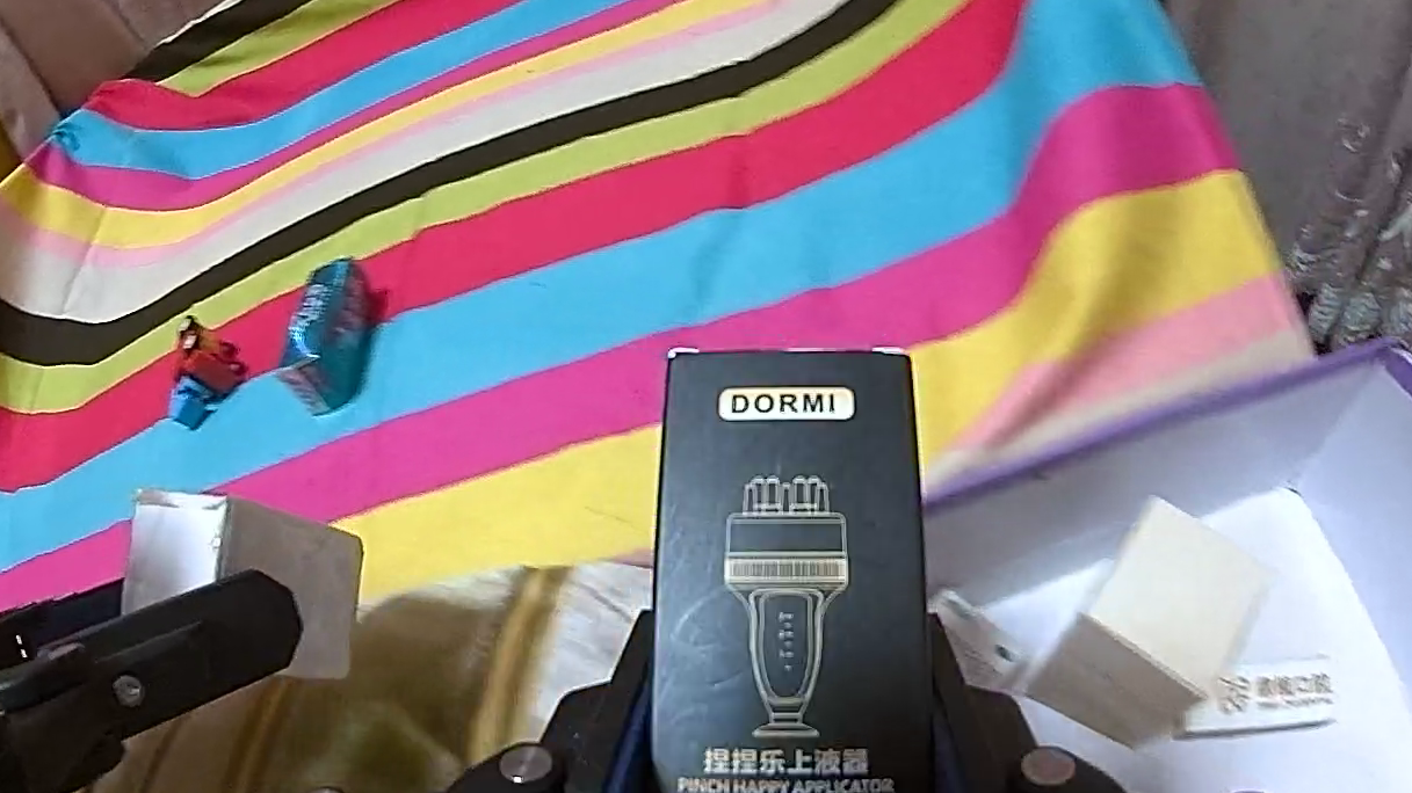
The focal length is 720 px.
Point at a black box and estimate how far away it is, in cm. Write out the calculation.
Location: (789, 676)
Edge pixels: (656, 628), (926, 630)
Span in pixels = √((926 - 656)² + (630 - 628)²) = 270 px
Physical span ≈ 3.6 cm
Depth = focal length · physical span / span in pixels = 720 · 3.6 / 270 = 9.6 cm
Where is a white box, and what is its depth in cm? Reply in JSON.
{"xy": [189, 540], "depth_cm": 9.7}
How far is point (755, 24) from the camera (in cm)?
41.2
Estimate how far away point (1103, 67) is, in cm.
22.4
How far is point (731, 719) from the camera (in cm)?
8.8
